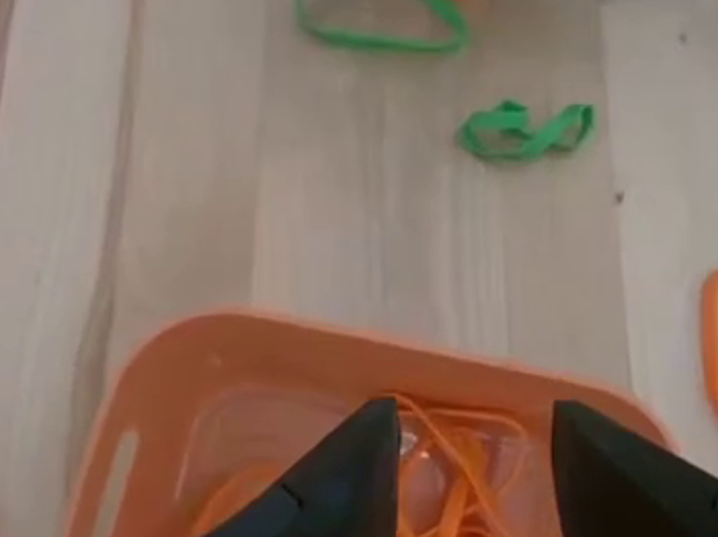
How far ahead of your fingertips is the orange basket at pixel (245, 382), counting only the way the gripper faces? Close to 10.4 centimeters.
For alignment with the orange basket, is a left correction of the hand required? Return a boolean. True
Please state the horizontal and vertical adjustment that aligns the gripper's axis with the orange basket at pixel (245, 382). Go 6.7 centimeters to the left and 4.5 centimeters down.
